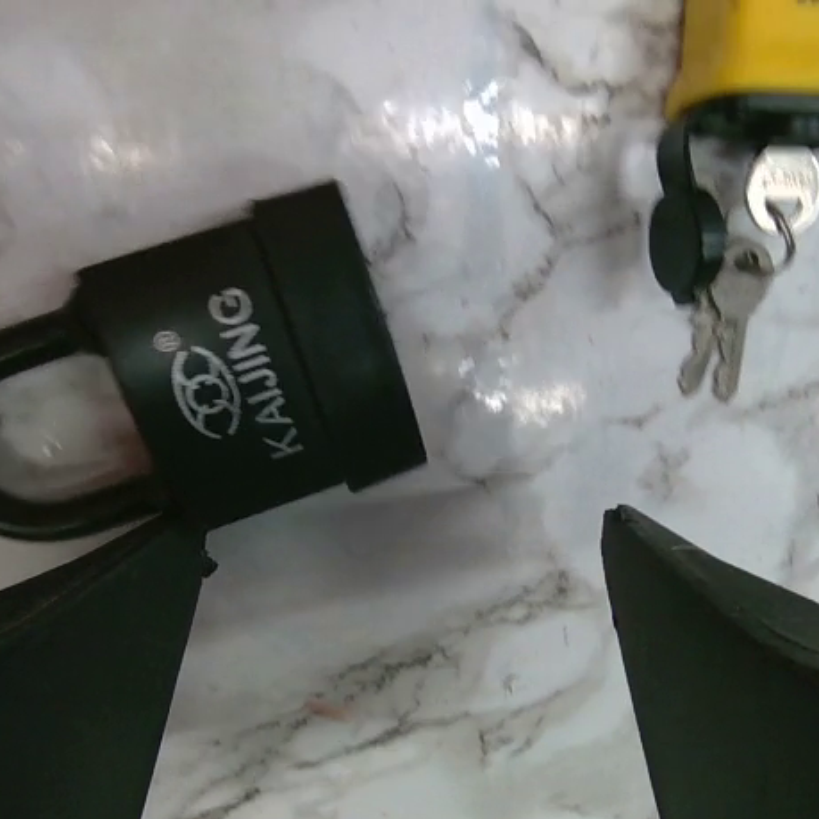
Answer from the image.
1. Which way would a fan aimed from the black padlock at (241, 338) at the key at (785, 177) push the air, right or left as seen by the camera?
right
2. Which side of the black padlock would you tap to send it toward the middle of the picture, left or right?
left
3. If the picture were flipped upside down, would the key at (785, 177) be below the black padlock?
yes
